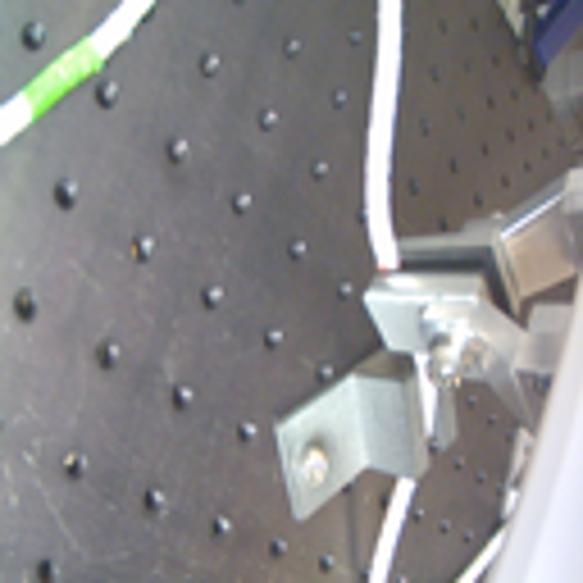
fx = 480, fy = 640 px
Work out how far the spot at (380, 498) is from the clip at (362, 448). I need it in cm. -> 2.2 cm.
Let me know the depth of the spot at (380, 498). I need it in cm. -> 17.9 cm.
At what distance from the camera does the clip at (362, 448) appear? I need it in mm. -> 170 mm.
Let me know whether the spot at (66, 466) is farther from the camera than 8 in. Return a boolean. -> False
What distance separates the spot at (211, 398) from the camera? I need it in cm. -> 13.7 cm.
